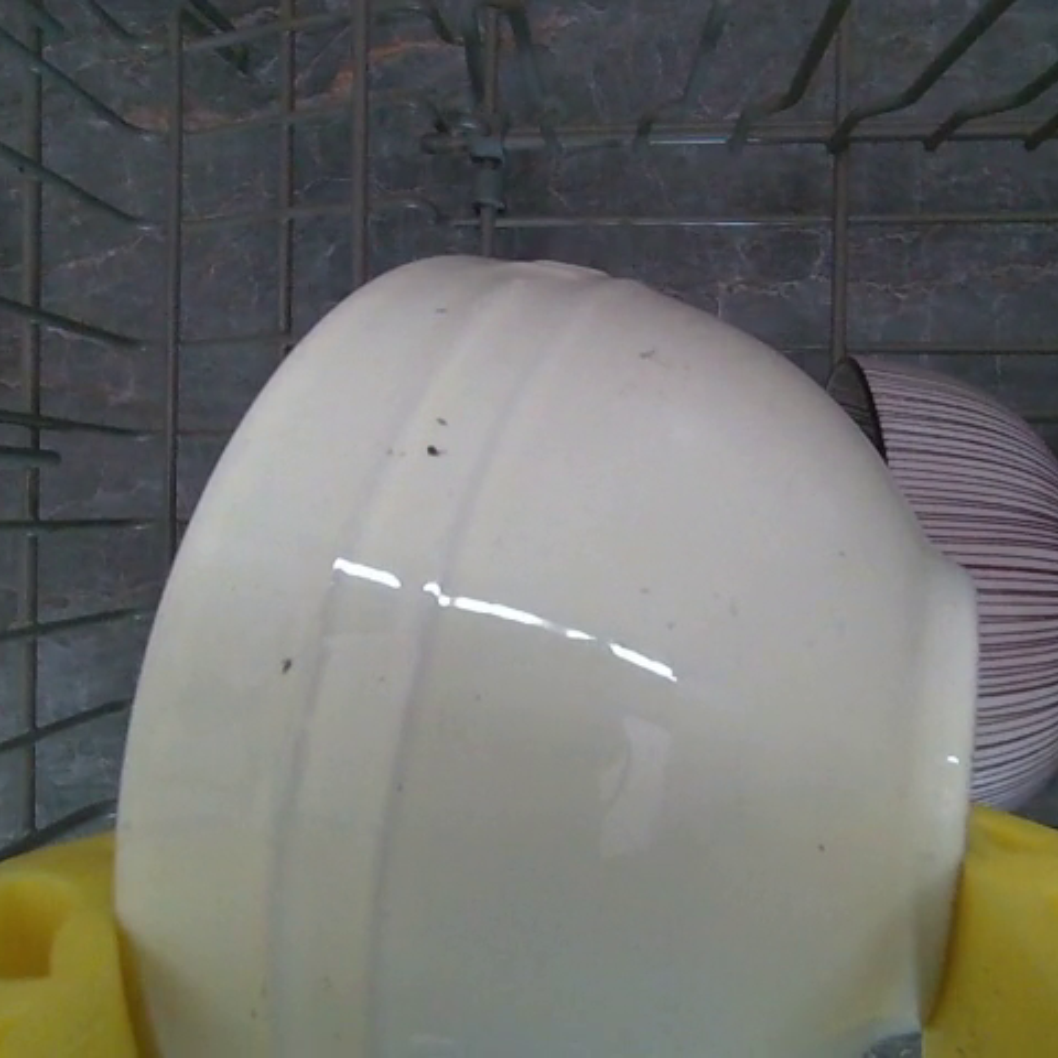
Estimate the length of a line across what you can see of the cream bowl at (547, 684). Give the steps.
Real span ~ 7.1 cm
Edge pixels: (144, 657), (975, 657)
Apparent span = 975 - 144 = 831 px
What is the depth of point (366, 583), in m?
0.065
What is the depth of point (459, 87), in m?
0.306
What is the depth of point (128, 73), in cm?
31.8
